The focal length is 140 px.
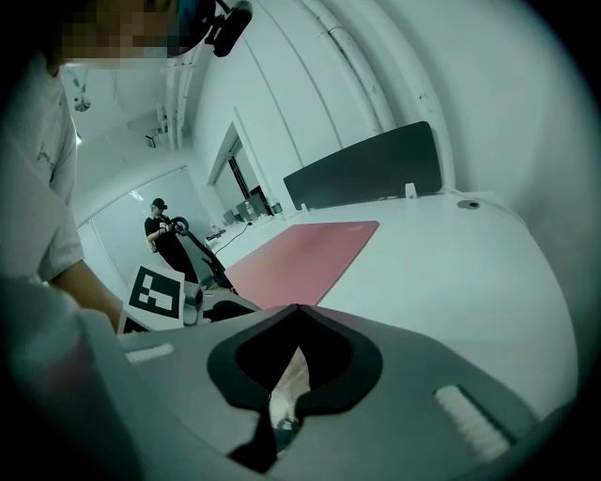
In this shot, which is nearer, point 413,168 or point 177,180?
point 413,168

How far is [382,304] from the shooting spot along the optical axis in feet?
0.565

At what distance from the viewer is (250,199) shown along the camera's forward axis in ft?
4.343

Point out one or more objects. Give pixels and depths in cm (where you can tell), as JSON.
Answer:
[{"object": "mat", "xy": [305, 253], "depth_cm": 40.2}, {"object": "person", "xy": [161, 236]}]

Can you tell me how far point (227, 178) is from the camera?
2085mm

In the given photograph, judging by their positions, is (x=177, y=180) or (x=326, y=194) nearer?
(x=326, y=194)

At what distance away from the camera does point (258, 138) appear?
3.220ft

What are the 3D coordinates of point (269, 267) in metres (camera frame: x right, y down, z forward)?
(-0.091, 0.089, 0.407)

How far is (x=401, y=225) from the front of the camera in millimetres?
322

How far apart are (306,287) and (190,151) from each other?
146.02 inches

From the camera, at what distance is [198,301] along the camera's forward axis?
14.6cm

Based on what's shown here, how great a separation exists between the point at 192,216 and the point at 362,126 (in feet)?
10.573

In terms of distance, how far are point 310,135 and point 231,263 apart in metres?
0.792

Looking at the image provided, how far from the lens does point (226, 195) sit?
2.465 metres

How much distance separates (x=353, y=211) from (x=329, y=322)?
0.549m

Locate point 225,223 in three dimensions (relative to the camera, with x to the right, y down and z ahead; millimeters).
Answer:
(-1660, -308, 2926)

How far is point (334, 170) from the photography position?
23.80 inches

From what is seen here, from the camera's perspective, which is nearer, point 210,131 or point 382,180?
point 382,180
